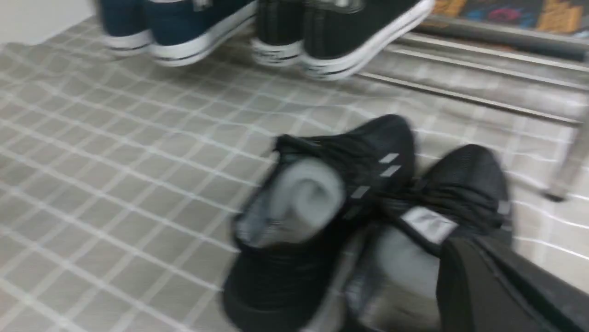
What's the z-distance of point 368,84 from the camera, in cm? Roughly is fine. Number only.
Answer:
59
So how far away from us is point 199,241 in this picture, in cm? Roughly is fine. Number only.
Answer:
41
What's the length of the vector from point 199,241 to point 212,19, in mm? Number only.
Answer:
291
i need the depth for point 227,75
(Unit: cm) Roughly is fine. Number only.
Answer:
65
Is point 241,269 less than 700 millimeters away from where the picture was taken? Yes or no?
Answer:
yes
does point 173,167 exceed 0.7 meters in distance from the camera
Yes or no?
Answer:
no
